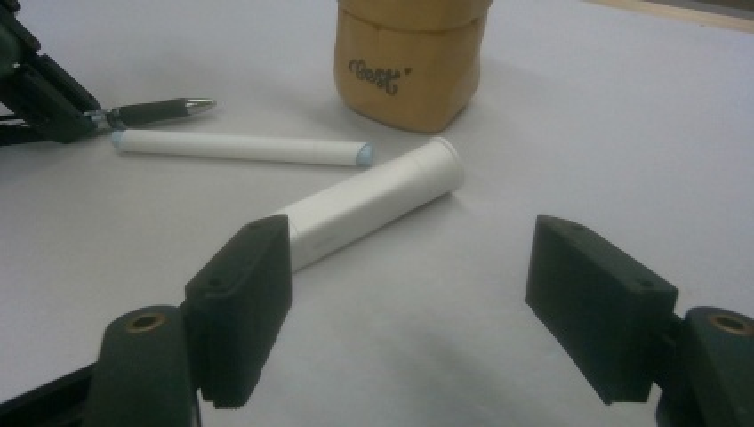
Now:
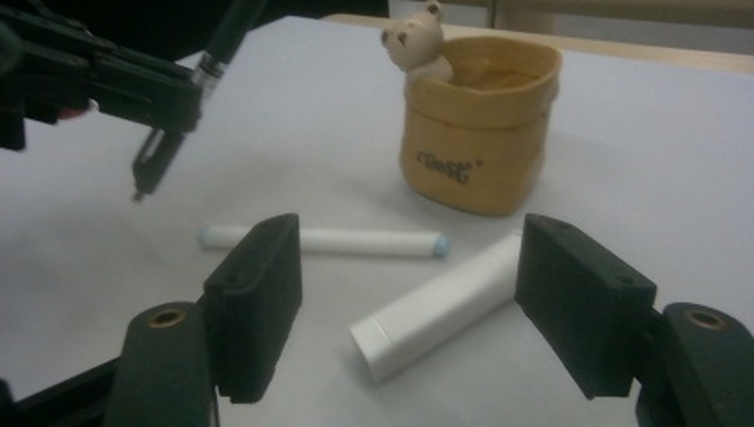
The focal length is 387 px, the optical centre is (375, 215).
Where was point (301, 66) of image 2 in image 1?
out of view
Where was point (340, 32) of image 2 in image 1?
out of view
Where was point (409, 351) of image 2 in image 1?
[318, 246]
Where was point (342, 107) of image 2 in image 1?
[284, 23]
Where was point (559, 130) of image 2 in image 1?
[499, 60]
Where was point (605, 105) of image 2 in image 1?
[548, 40]
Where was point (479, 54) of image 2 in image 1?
out of view
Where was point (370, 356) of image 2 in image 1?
hidden
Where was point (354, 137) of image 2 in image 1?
[293, 53]
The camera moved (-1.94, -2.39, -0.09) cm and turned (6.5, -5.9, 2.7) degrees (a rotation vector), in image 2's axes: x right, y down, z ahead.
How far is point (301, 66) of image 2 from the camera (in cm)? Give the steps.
Same point in image 1: out of view, so can't triangulate
Depth ≈ 44.0 cm
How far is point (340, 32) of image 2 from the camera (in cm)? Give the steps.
Same point in image 1: out of view, so can't triangulate
Depth ≈ 51.3 cm
